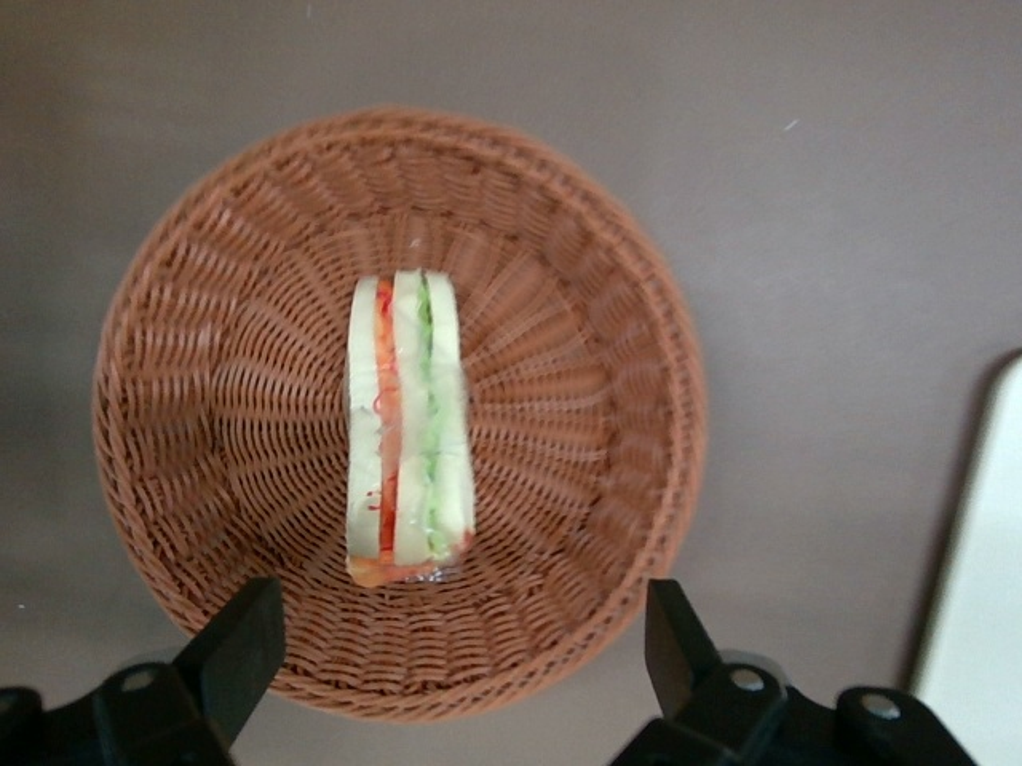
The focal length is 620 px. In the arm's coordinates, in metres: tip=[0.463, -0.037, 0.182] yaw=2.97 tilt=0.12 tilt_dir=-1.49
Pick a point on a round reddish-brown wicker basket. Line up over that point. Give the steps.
Round reddish-brown wicker basket: at (543, 415)
Where the gripper would land: (501, 473)
Error right in the image ≈ 0.023 m
Error up in the image ≈ 0.031 m
Image right, in the arm's axes = (cos(yaw), sin(yaw)) = (cos(2.97), sin(2.97)) = (-0.985, 0.171)
Image up, in the arm's axes = (-sin(yaw), cos(yaw)) = (-0.171, -0.985)
Move = error right × image right + error up × image up = 0.023 × (-0.985, 0.171) + 0.031 × (-0.171, -0.985) = (-0.028, -0.027) m
Target = tip + move = (0.463, -0.037) + (-0.028, -0.027) = (0.435, -0.064) m
Length of the move = √((-0.028)² + (-0.027)²) = 0.039 m
Lined up already (within 0.02 m)? 0.039 ≥ 0.02, so no
